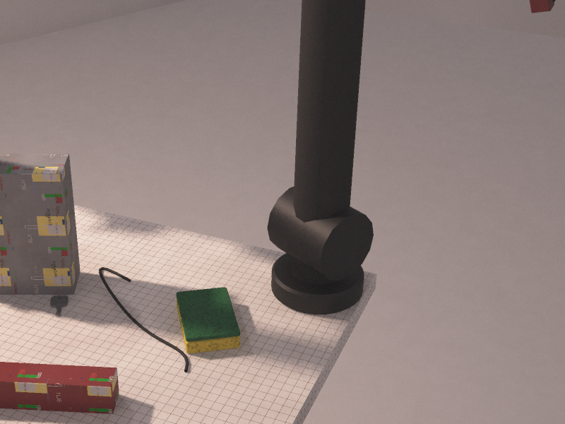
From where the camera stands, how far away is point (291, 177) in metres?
3.691

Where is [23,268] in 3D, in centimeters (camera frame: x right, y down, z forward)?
(-37.6, 8.2, 135.4)

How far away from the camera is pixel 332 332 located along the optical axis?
1.318m

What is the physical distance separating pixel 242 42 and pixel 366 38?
2.268 ft

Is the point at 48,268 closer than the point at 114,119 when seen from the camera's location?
Yes

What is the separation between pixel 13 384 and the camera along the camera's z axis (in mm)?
1142

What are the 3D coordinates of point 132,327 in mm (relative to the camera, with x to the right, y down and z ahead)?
(-212, 163, 1315)

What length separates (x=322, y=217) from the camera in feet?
4.277

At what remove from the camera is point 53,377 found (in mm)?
1150

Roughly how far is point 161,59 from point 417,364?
2.641 metres

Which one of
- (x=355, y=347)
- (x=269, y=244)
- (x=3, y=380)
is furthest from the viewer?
(x=269, y=244)

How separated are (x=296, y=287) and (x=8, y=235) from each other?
419 mm

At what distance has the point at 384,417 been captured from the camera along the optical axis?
98.13 inches

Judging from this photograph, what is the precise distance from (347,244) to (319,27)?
1.044ft

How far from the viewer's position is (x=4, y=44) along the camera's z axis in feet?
16.137

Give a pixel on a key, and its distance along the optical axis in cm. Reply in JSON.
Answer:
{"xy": [58, 303], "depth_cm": 135.4}

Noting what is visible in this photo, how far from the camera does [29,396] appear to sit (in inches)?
45.29

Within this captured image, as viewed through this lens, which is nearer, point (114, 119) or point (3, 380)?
point (3, 380)
